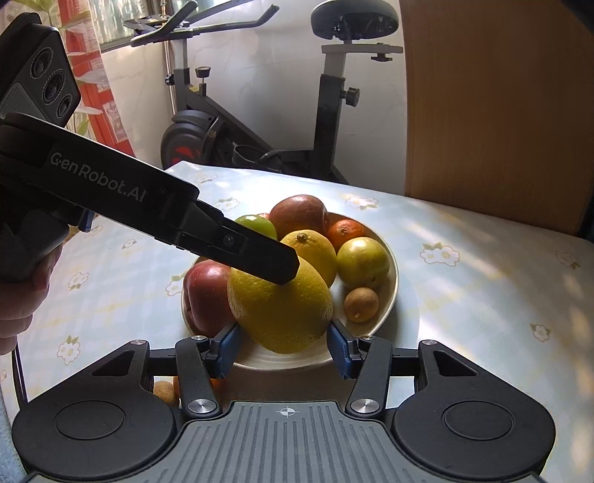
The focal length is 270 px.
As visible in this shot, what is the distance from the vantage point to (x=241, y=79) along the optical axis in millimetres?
995

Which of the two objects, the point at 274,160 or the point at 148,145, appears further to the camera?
the point at 148,145

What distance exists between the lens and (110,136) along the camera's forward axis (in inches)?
27.71

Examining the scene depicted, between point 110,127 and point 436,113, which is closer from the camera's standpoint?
point 436,113

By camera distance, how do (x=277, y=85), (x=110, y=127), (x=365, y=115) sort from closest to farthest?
(x=110, y=127)
(x=365, y=115)
(x=277, y=85)

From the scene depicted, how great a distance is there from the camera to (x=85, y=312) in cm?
28.2

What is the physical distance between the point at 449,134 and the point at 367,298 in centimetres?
26.7

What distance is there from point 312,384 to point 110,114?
942 mm

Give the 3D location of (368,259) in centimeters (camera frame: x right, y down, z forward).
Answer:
(6.6, 0.0, 21.3)

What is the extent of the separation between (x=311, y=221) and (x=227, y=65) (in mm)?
1122

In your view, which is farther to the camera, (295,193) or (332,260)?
(295,193)

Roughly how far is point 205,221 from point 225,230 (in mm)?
11

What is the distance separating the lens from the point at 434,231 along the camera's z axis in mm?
291

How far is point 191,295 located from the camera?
20.0 cm

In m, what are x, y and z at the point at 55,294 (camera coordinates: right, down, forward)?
(-0.354, 0.053, 0.320)

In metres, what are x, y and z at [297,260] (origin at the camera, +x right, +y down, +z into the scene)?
(0.006, 0.000, 0.121)

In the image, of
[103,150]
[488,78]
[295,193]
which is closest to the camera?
[103,150]

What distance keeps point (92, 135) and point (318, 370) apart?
90.2cm

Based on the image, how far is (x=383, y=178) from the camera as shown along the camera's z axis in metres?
0.997

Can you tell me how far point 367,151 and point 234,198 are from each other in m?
0.734

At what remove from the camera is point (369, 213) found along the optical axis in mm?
337

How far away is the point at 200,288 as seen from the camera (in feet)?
0.645

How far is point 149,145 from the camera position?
3.787 feet
